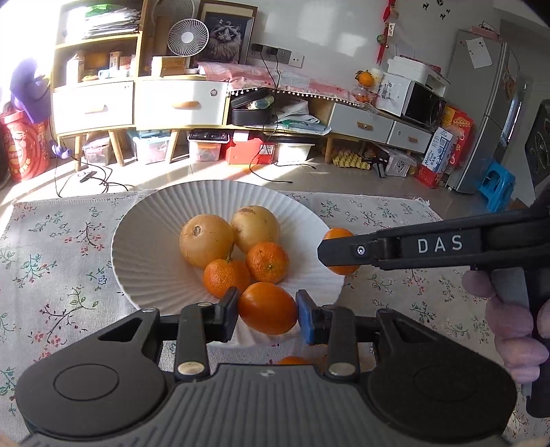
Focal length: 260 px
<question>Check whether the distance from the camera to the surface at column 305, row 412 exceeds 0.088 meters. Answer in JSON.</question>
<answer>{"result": false}</answer>
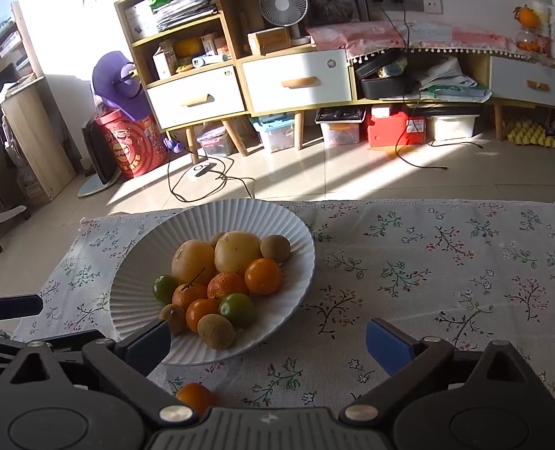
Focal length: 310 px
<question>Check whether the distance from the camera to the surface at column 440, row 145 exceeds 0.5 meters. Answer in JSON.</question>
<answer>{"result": true}</answer>
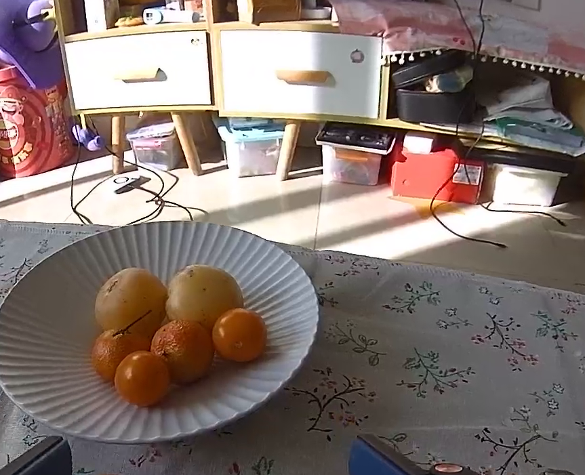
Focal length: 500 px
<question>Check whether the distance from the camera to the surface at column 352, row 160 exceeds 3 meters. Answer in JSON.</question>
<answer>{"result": false}</answer>
